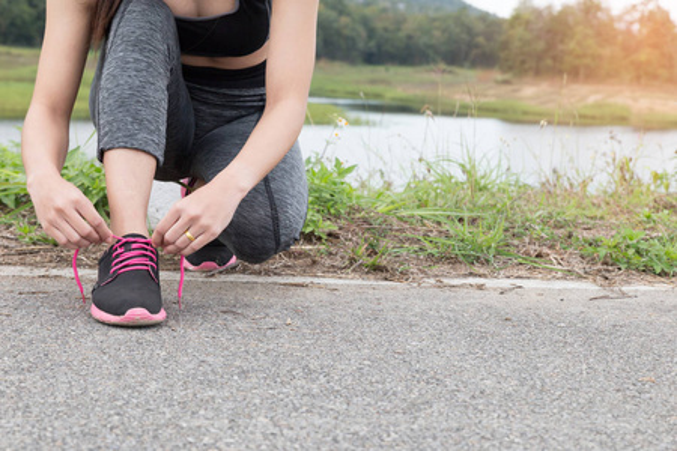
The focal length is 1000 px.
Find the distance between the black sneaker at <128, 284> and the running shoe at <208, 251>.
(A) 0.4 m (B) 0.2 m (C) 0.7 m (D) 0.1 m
(A)
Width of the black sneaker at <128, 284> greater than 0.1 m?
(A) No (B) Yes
(A)
